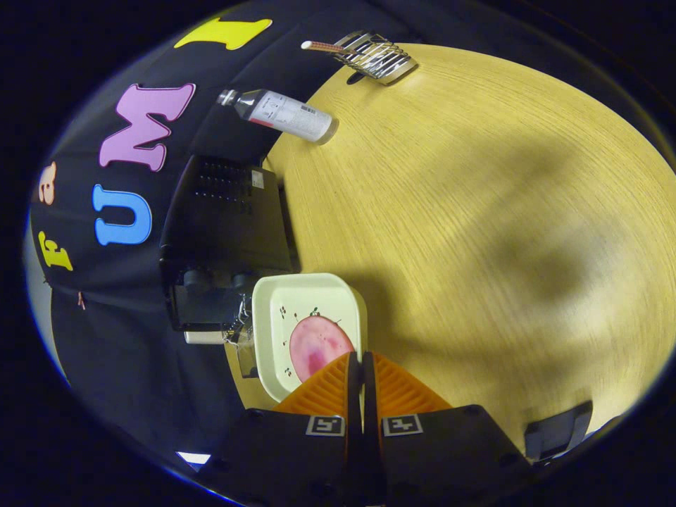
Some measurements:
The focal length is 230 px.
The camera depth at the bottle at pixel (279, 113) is 0.262 m.
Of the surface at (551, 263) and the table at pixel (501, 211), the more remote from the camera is the table at pixel (501, 211).
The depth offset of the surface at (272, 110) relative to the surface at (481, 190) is 0.111 m.
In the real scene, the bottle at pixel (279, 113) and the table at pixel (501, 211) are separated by 0.308 m, point to point.
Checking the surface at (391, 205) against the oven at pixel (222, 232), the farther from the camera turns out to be the oven at pixel (222, 232).
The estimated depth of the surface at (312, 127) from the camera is 0.297 m.
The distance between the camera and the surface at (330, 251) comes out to 0.286 m.
